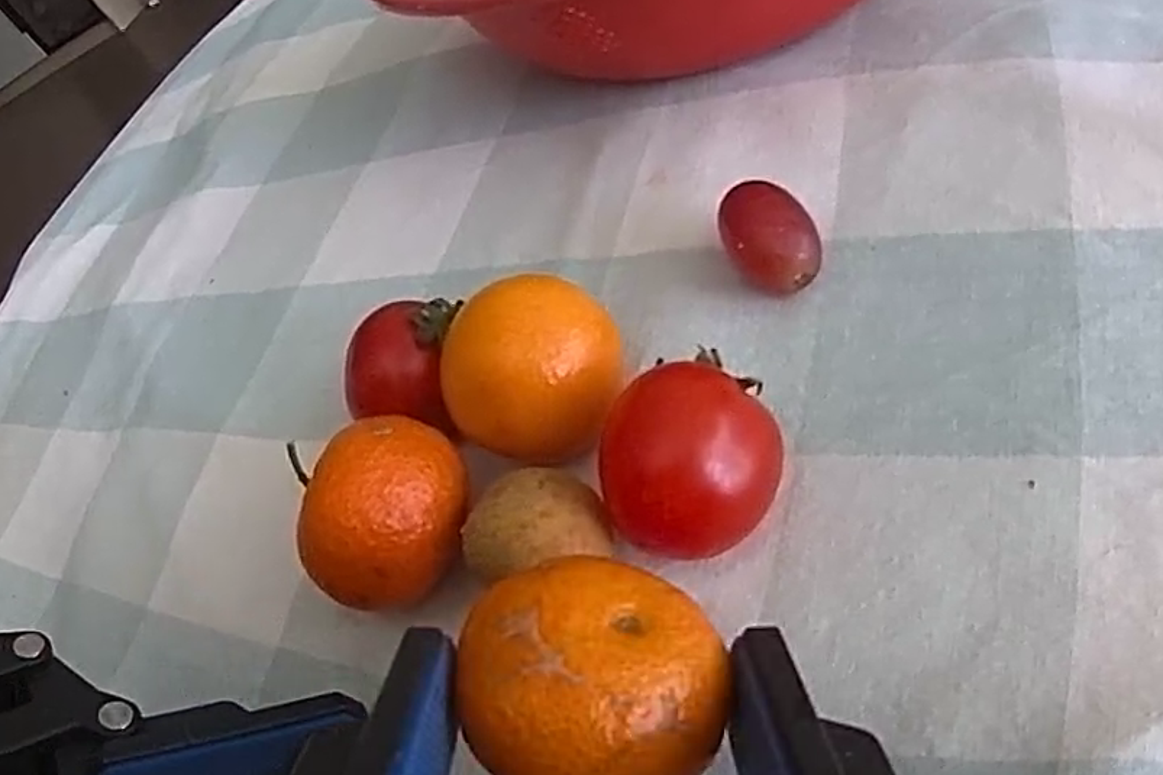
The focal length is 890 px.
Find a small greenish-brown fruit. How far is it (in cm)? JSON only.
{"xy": [536, 525], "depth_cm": 15.1}
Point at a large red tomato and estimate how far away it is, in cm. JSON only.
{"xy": [691, 459], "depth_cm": 14.4}
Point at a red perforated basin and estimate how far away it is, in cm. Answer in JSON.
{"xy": [543, 3], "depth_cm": 19.3}
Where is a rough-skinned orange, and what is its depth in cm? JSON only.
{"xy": [384, 513], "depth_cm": 15.7}
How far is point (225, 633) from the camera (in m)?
0.199
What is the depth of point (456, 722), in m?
0.117
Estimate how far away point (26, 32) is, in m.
2.738
